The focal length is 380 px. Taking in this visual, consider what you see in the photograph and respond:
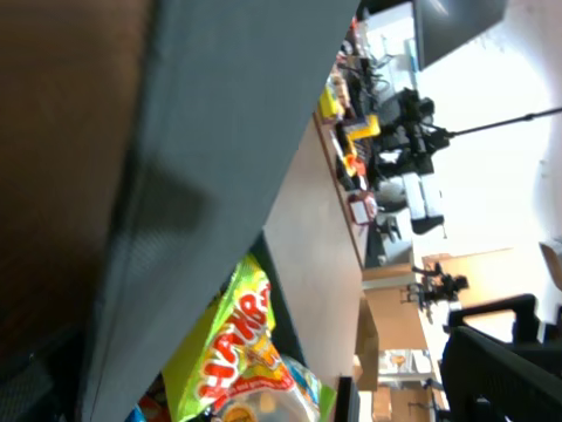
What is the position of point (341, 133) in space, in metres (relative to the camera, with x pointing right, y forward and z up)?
(0.157, 1.008, 0.205)

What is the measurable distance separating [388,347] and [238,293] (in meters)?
3.535

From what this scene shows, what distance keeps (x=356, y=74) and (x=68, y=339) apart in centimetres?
136.5

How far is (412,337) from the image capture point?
3.320 m

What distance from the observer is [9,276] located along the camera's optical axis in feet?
0.599

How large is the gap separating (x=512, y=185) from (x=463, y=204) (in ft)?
1.224

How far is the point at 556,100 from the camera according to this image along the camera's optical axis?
2862mm

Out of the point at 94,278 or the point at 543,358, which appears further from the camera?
the point at 543,358

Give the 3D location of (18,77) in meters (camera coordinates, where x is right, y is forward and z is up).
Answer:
(-0.147, 0.204, 0.074)

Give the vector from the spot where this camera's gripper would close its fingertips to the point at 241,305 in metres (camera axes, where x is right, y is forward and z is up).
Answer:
(-0.019, 0.138, -0.024)

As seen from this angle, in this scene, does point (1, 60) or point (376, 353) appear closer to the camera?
point (1, 60)

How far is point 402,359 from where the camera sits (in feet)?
11.346

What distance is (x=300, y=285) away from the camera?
555 mm

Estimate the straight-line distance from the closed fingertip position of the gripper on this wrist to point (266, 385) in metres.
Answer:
0.152

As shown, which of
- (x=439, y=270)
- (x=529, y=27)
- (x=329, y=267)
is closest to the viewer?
(x=329, y=267)

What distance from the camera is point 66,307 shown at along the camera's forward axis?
0.681ft

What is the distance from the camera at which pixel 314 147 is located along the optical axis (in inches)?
30.42

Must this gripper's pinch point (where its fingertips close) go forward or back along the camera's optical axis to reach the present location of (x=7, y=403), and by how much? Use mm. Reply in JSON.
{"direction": "back", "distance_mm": 30}

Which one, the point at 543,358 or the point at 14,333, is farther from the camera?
the point at 543,358

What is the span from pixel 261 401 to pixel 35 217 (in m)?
0.166

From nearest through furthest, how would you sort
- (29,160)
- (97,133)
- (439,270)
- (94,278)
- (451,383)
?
(451,383)
(29,160)
(94,278)
(97,133)
(439,270)

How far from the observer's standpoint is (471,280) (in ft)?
8.411

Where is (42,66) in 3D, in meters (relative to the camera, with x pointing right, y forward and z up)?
(-0.143, 0.220, 0.087)

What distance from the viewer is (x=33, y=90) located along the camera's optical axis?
212 mm

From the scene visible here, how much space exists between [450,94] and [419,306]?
5.849 feet

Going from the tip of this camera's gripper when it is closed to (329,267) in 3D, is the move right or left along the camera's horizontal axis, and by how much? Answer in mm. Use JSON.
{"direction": "right", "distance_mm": 95}

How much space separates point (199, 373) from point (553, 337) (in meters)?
0.298
